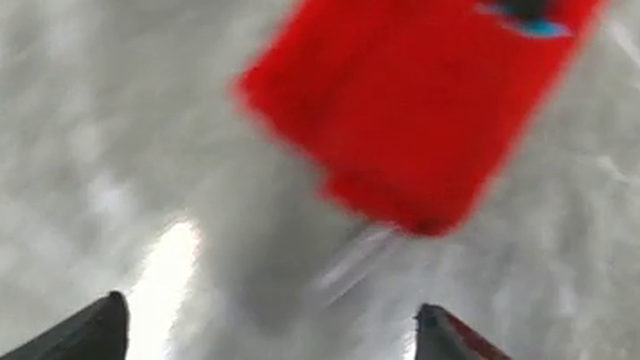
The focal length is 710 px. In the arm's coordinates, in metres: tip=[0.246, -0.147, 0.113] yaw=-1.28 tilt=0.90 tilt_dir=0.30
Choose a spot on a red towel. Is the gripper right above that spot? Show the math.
Red towel: pixel (405, 87)
Where the gripper would land: (284, 290)
Error right in the image: about 0.037 m
Error up in the image: about 0.065 m
Image right, in the arm's axes = (cos(yaw), sin(yaw)) = (cos(-1.28), sin(-1.28)) = (0.287, -0.958)
Image up, in the arm's axes = (-sin(yaw), cos(yaw)) = (0.958, 0.287)
Move = error right * image right + error up * image up = 0.037 * (0.287, -0.958) + 0.065 * (0.958, 0.287) = (0.073, -0.017) m
New position = tip + move = (0.246, -0.147) + (0.073, -0.017) = (0.319, -0.164) m
Distance to move = sqrt(0.073^2 + (-0.017)^2) = 0.075 m
Lined up (within 0.02 m)? 0.075 >= 0.02, so no
